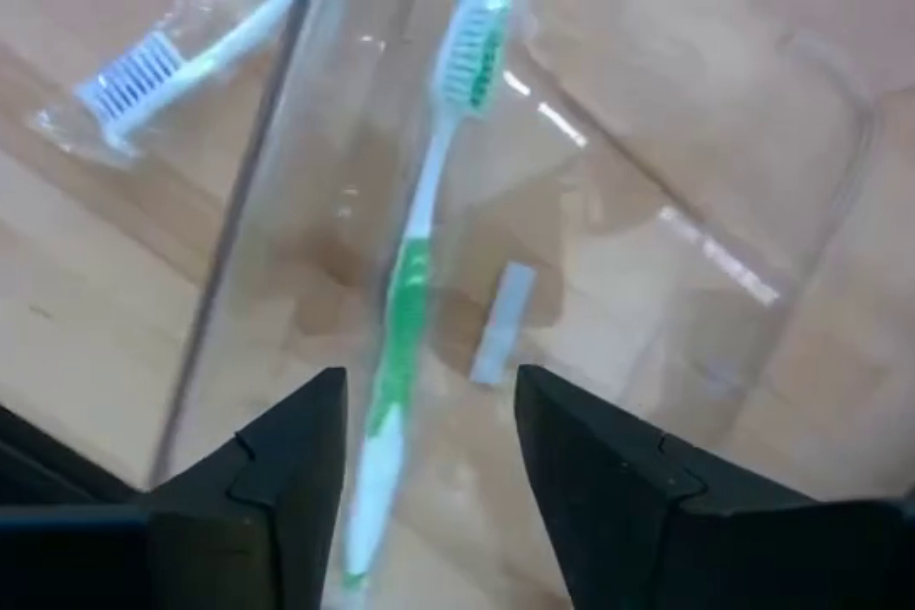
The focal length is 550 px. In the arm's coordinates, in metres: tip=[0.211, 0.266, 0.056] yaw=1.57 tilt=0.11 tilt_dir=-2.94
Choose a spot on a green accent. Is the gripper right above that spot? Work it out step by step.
Green accent: at (407, 288)
Going straight down, the gripper lands at: (431, 312)
Gap right in the image ≈ -0.007 m
Gap up in the image ≈ 0.008 m
Image right, in the arm's axes = (cos(yaw), sin(yaw)) = (cos(1.57), sin(1.57)) = (0.001, 1.000)
Image up, in the arm's axes = (-sin(yaw), cos(yaw)) = (-1.000, 0.001)
Move = gap right * image right + gap up * image up = -0.007 * (0.001, 1.000) + 0.008 * (-1.000, 0.001) = (-0.008, -0.007) m
Goal = tip + move = (0.211, 0.266) + (-0.008, -0.007) = (0.203, 0.259) m
Distance to move = sqrt((-0.008)^2 + (-0.007)^2) = 0.011 m
Lined up (within 0.02 m)? 0.011 < 0.02, so yes
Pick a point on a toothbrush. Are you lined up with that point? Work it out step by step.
Toothbrush: at (471, 49)
Going straight down, the gripper lands at: (431, 312)
Gap right in the image ≈ 0.008 m
Gap up in the image ≈ 0.071 m
Image right, in the arm's axes = (cos(yaw), sin(yaw)) = (cos(1.57), sin(1.57)) = (0.001, 1.000)
Image up, in the arm's axes = (-sin(yaw), cos(yaw)) = (-1.000, 0.001)
Move = gap right * image right + gap up * image up = 0.008 * (0.001, 1.000) + 0.071 * (-1.000, 0.001) = (-0.071, 0.008) m
Goal = tip + move = (0.211, 0.266) + (-0.071, 0.008) = (0.140, 0.274) m
Distance to move = sqrt((-0.071)^2 + 0.008^2) = 0.071 m
Lined up (within 0.02 m)? 0.071 >= 0.02, so no
